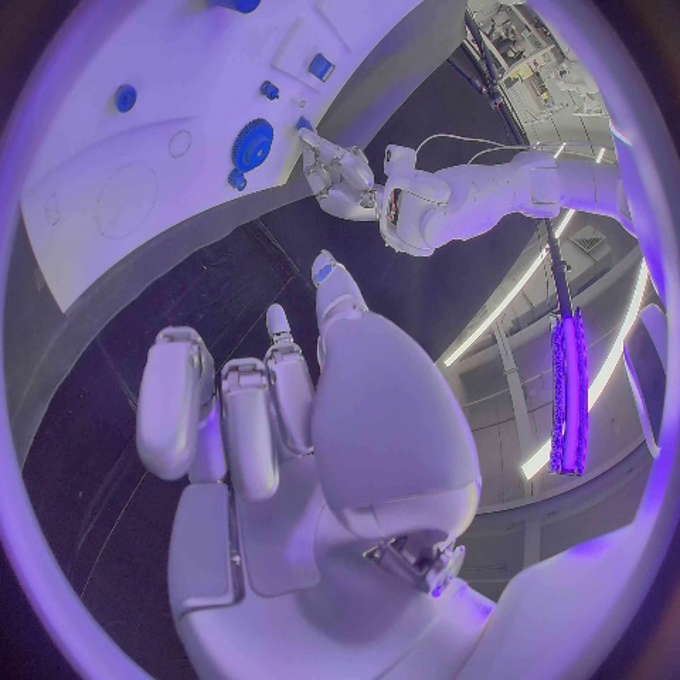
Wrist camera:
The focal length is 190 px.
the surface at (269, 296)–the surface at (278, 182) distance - 590 mm
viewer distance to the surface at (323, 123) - 254 mm
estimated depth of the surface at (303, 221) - 881 mm
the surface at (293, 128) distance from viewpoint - 209 mm
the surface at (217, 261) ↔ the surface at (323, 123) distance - 636 mm
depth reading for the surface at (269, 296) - 856 mm
